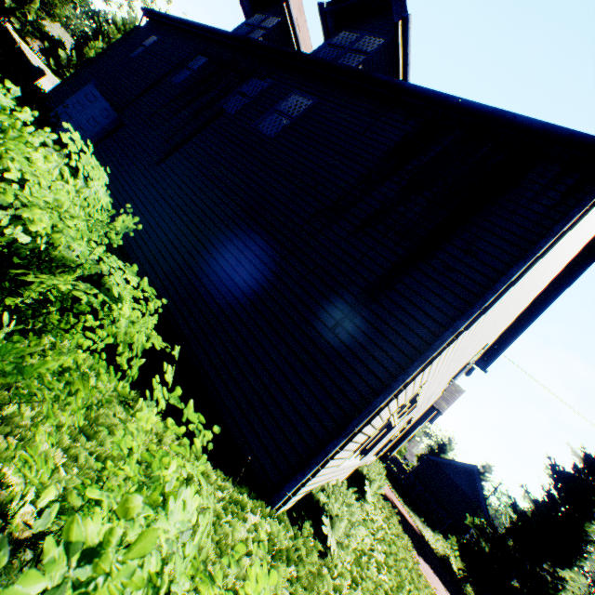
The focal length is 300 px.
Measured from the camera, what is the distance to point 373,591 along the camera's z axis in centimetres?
465

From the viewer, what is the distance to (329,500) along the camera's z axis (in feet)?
14.6

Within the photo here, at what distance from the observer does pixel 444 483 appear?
83.6 ft

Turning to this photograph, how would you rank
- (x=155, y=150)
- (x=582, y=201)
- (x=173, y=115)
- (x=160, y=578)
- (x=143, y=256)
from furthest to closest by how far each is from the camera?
(x=173, y=115), (x=155, y=150), (x=143, y=256), (x=582, y=201), (x=160, y=578)

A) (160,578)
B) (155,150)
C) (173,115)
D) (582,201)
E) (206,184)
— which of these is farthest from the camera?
(173,115)

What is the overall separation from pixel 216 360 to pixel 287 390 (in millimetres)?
1413

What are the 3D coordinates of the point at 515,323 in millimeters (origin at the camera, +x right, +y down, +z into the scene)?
(8536, 1037, 11648)

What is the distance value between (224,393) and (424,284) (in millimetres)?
3562

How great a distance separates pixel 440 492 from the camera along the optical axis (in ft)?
83.0

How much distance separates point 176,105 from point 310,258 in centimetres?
830

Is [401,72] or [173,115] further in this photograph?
[173,115]

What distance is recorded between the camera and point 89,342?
77.5 inches

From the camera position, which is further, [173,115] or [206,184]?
[173,115]

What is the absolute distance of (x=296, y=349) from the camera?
471cm

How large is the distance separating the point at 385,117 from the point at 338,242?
3343 mm

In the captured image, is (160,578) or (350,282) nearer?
(160,578)

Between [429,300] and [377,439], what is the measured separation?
4472 millimetres

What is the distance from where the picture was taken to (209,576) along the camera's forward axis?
1109 mm

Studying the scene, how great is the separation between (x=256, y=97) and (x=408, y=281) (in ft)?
23.7

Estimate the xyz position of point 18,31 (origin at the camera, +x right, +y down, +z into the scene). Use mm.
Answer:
(-27482, -26202, 29266)

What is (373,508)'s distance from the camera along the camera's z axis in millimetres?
8984

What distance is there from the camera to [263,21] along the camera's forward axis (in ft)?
36.8

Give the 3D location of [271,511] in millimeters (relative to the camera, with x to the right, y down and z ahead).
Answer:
(-327, 2643, 3670)
